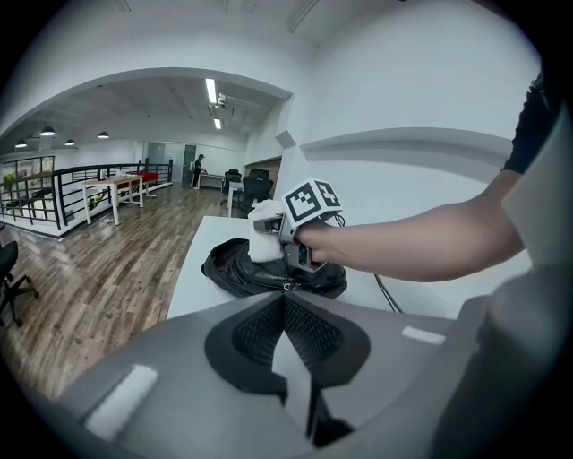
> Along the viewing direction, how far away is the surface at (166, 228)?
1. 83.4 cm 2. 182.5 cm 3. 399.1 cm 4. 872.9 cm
2.
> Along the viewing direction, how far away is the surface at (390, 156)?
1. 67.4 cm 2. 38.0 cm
1.
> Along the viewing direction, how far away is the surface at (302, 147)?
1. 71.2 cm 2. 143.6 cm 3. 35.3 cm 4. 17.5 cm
2.
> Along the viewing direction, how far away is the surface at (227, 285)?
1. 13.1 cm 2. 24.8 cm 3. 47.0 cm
2.
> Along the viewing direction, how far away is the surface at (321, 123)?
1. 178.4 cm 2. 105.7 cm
2.
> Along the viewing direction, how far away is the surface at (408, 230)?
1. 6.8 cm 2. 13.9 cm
2.
